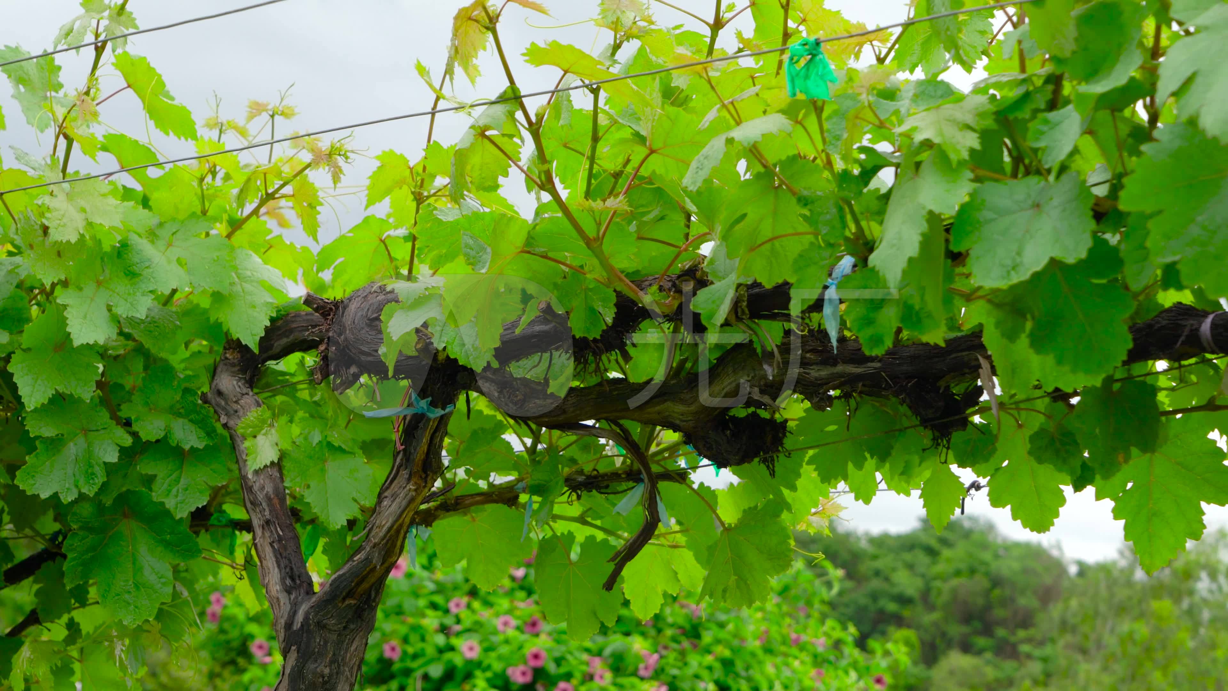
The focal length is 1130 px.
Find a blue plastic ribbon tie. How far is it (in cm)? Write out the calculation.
Pixel: (410, 409)
Edge pixels: (362, 413), (454, 406)
Size in the image = sqrt((454 - 362)^2 + (413 - 406)^2) = 92 px
Physical size: about 11.1 cm
Distance = focal length * physical size / size in the image = 1130 * 11.1 / 92 = 136.3 cm
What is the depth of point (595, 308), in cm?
120.4
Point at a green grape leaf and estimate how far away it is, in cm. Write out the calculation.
Pixel: (1023, 227)
Edge pixels: (953, 249), (1090, 205)
Size in the image = sqrt((1090 - 953)^2 + (249 - 205)^2) = 144 px
Physical size: about 11.5 cm
Distance = focal length * physical size / size in the image = 1130 * 11.5 / 144 = 90.2 cm
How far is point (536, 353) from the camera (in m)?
1.309
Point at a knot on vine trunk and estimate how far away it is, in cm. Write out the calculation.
Pixel: (739, 440)
Edge pixels: (683, 440), (783, 439)
Size in the image = sqrt((783 - 683)^2 + (440 - 439)^2) = 100 px
Physical size: about 11.9 cm
Distance = focal length * physical size / size in the image = 1130 * 11.9 / 100 = 134.5 cm
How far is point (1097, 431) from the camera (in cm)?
113.4
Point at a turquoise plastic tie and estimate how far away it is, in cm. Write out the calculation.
Pixel: (835, 298)
Edge pixels: (831, 351), (845, 256)
Size in the image = sqrt((845 - 831)^2 + (351 - 256)^2) = 96 px
Physical size: about 8.7 cm
Distance = focal length * physical size / size in the image = 1130 * 8.7 / 96 = 102.4 cm
